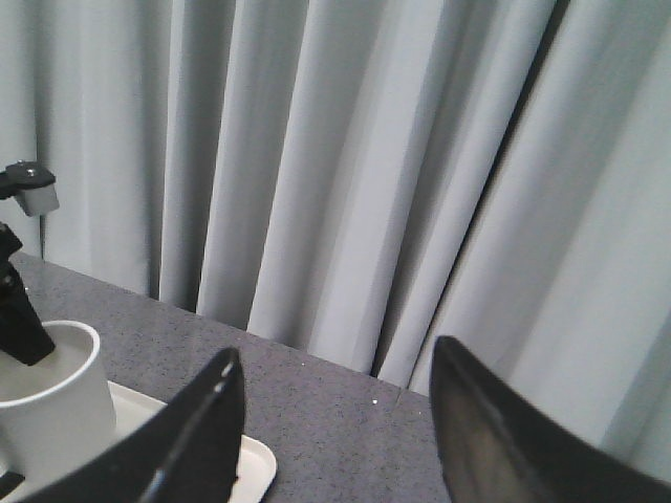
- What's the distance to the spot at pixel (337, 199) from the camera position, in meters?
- 0.677 m
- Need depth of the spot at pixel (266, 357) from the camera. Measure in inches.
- 27.0 in
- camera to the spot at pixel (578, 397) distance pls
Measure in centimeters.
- 63.6 cm
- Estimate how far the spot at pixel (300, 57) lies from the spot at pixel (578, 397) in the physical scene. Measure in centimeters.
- 52.7 cm
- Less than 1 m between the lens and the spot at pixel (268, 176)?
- yes
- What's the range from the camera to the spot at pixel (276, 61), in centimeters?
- 64.9 cm
